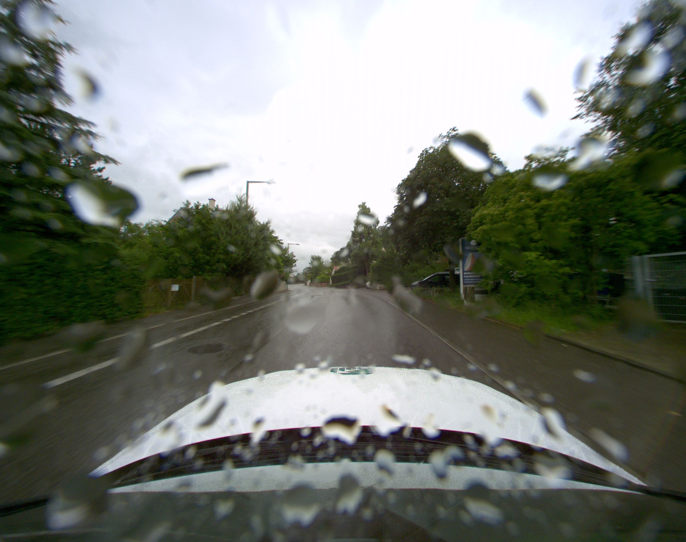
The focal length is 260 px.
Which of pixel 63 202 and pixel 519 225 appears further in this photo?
pixel 519 225

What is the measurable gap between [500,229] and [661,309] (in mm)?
3911

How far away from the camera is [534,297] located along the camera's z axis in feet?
27.2

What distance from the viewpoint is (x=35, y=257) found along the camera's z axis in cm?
567

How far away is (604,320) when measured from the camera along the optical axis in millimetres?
6758

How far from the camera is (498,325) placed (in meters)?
6.66

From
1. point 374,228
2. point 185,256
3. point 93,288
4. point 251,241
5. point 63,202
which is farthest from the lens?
point 374,228

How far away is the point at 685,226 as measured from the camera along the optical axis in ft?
26.0

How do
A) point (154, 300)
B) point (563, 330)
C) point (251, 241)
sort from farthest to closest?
point (251, 241) > point (154, 300) > point (563, 330)

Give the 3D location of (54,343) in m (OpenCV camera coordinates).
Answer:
(-6.61, 1.65, 5.77)

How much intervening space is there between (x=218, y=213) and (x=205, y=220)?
240cm

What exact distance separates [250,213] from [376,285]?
1935 cm

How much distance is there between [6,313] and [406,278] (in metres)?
29.7

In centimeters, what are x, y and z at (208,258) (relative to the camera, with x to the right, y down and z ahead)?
(-702, -55, 1291)

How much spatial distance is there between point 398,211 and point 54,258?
1337 centimetres

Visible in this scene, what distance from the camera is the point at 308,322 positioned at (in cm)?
791

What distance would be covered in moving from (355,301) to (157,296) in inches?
347

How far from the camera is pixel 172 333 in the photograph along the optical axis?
21.0 ft

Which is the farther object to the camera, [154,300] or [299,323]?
[154,300]

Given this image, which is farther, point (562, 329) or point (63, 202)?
point (63, 202)

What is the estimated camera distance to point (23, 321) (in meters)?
5.48

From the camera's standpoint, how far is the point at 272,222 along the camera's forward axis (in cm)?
1746

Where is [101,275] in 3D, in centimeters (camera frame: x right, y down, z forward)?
(-679, 18, 708)
